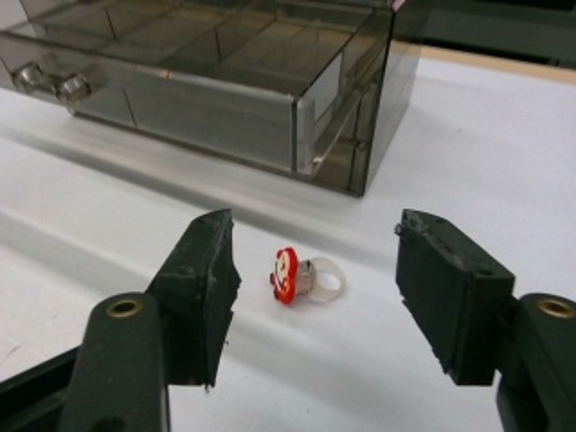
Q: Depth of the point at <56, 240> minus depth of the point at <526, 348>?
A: 143 mm
